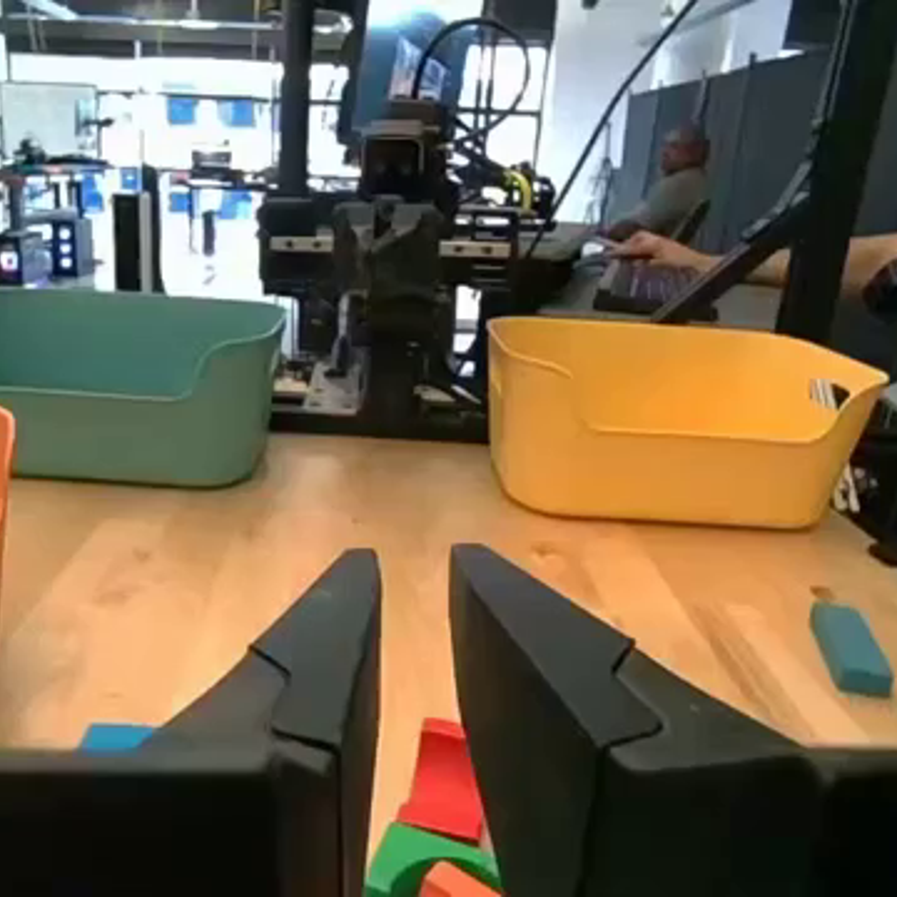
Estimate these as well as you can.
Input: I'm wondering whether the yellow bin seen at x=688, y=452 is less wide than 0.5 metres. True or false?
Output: true
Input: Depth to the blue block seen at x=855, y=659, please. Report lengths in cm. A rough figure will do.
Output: 41 centimetres
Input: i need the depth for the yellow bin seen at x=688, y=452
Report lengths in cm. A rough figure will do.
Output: 58 centimetres
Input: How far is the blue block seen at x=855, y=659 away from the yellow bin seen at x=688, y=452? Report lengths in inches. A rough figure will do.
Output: 8 inches
